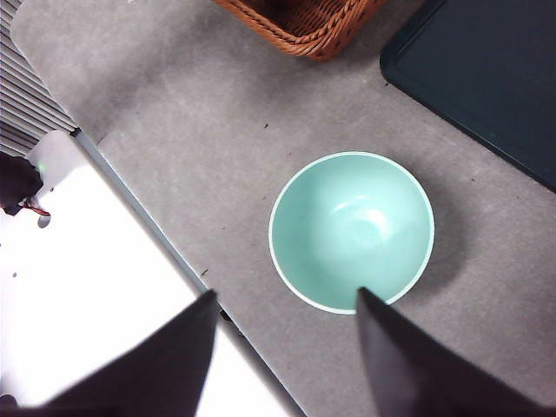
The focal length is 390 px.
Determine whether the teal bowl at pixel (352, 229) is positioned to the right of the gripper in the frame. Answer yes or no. Yes.
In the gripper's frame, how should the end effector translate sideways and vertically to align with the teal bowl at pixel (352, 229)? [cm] 5.6 centimetres right, 6.4 centimetres down.
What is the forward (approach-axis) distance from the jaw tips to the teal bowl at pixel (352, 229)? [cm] ~19.5 centimetres.
